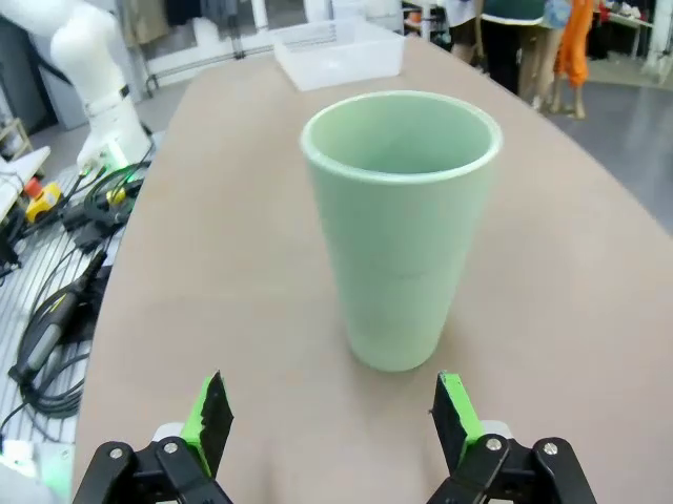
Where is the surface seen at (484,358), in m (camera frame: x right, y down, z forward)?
(0.104, 0.065, 0.251)

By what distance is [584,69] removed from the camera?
203.4 cm

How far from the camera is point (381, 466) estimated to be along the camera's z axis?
208 mm

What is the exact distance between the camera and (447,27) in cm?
239.3

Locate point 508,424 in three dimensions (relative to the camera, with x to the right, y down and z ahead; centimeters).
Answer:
(11.0, 10.3, 21.5)

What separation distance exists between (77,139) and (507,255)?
3.933 metres

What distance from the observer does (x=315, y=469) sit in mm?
210

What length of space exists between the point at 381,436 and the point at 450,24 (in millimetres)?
2450

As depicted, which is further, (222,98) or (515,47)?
(515,47)

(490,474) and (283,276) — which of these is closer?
(490,474)

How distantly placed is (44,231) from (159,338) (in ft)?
2.137

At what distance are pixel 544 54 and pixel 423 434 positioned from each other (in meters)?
2.285

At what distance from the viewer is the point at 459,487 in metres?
0.074

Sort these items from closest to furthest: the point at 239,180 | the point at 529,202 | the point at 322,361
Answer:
the point at 322,361, the point at 529,202, the point at 239,180

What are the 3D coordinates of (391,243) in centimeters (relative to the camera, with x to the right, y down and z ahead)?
(2.2, -0.9, 15.5)

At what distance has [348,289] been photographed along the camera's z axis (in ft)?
0.654

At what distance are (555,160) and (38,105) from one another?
17.483ft

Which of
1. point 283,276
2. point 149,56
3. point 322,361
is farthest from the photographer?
point 149,56

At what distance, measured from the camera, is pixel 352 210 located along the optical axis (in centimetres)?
15.0

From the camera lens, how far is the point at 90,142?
0.719m

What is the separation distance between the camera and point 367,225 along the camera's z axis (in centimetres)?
15.2

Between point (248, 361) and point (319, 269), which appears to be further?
point (319, 269)

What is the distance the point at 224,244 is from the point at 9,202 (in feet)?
2.669
